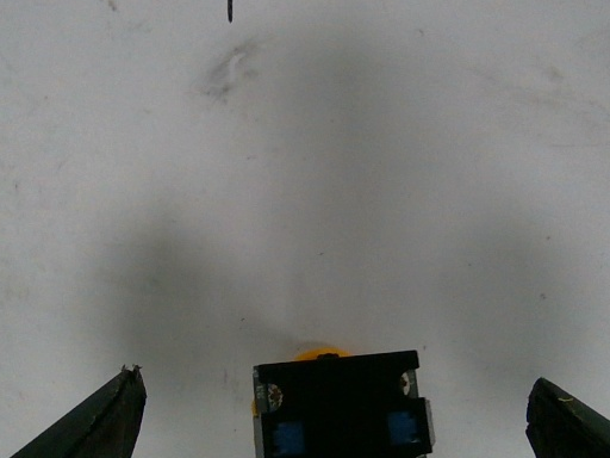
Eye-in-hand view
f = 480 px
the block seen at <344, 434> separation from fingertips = 0.5 in
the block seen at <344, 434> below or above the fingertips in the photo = below
